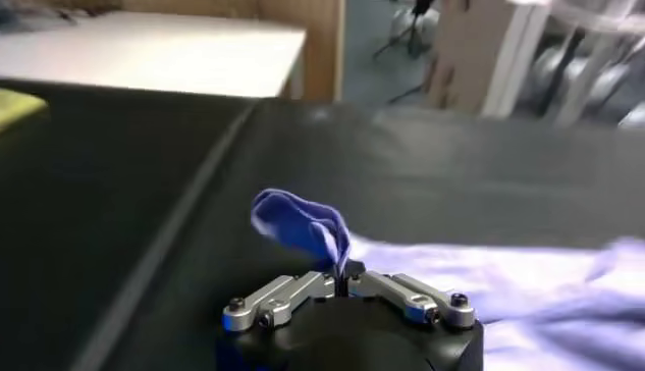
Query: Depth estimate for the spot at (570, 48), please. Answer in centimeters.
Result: Maybe 202.7cm.
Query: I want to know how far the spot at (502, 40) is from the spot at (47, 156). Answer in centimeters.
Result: Close to 123.4cm.
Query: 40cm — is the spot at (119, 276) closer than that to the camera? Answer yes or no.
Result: yes
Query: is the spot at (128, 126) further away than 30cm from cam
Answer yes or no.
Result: yes
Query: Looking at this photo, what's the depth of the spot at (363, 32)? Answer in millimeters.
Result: Depth: 3987mm.
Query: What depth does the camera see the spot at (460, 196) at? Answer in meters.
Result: The spot at (460, 196) sits about 0.422m away.
